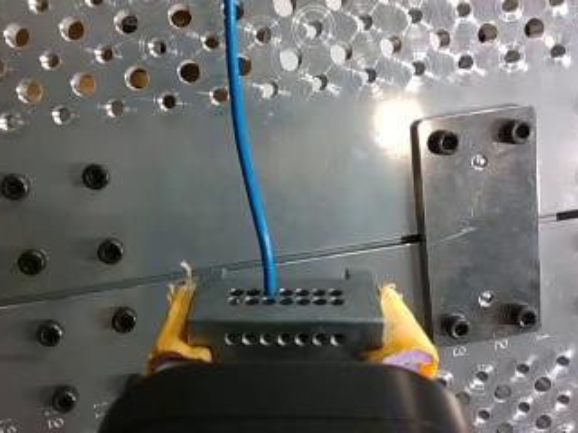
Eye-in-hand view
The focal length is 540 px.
The depth of the small bolted plate @ (475, 183) is 228 mm.
Side to side, the width of the small bolted plate @ (475, 183) is about 50 mm.
The maximum extent of the small bolted plate @ (475, 183) is roughly 100 mm.
